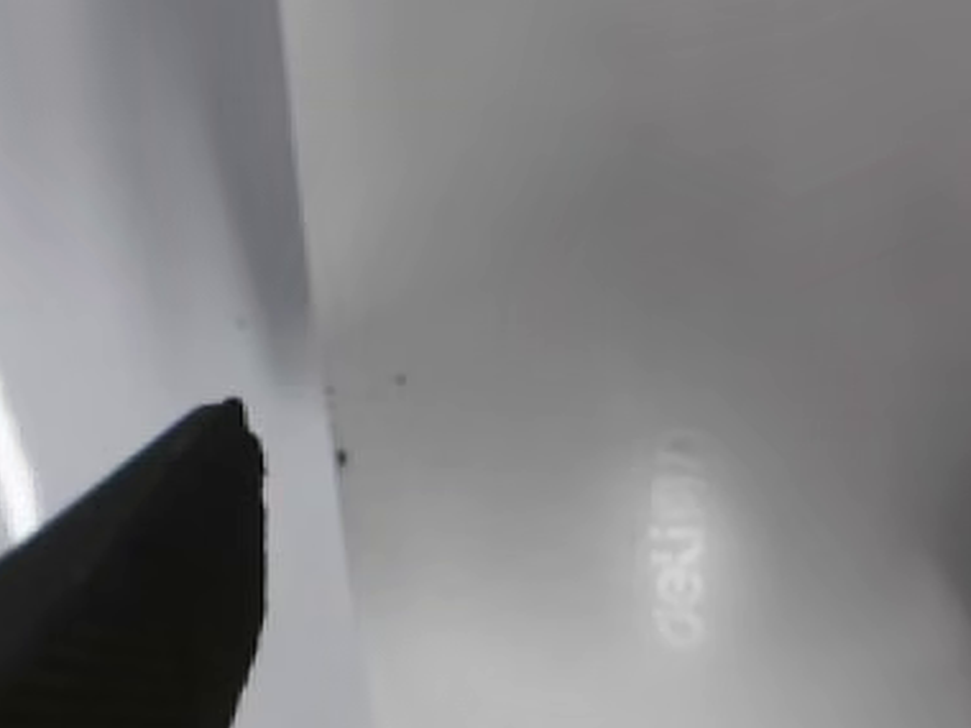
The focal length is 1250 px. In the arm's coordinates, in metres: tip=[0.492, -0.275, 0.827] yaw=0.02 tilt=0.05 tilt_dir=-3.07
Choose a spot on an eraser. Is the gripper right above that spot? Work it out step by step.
Eraser: pixel (670, 289)
Where the gripper would land: (624, 479)
Gap right in the picture ≈ 0.004 m
Gap up in the picture ≈ 0.023 m
Picture right, in the arm's axes = (cos(yaw), sin(yaw)) = (cos(0.02), sin(0.02)) = (1.000, 0.020)
Picture up, in the arm's axes = (-sin(yaw), cos(yaw)) = (-0.020, 1.000)
Move = gap right * picture right + gap up * picture up = 0.004 * (1.000, 0.020) + 0.023 * (-0.020, 1.000) = (0.004, 0.023) m
Target = tip + move = (0.492, -0.275) + (0.004, 0.023) = (0.496, -0.252) m
Distance to move = sqrt(0.004^2 + 0.023^2) = 0.023 m
Lined up (within 0.02 m)? 0.023 >= 0.02, so no
